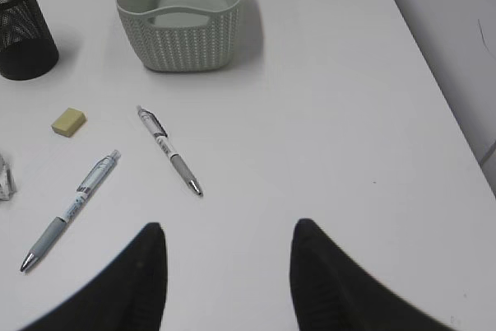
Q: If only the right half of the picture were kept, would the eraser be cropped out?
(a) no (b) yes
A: (b)
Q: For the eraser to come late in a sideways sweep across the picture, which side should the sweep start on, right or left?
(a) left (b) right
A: (b)
